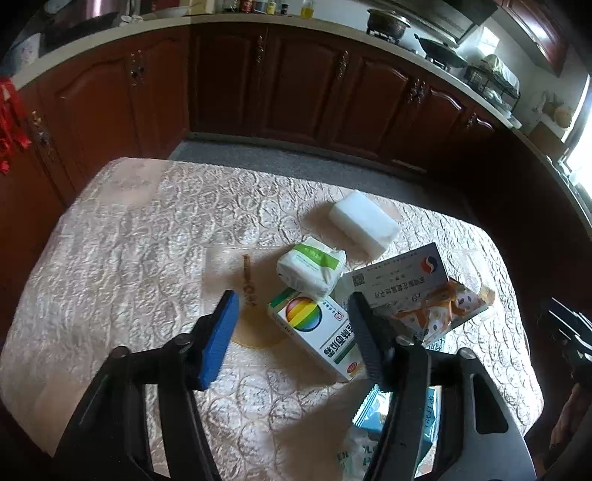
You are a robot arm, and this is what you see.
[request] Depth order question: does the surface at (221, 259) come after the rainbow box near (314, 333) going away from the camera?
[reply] Yes.
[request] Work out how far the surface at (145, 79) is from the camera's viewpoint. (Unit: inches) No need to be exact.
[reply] Looks like 21 in.
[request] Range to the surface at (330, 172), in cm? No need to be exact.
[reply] The depth is 123 cm.
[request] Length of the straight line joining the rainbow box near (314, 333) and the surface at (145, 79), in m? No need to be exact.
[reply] approx 0.95 m
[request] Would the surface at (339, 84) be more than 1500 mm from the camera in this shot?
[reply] No.
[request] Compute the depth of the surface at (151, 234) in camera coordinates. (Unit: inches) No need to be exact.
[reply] Maybe 9 in.
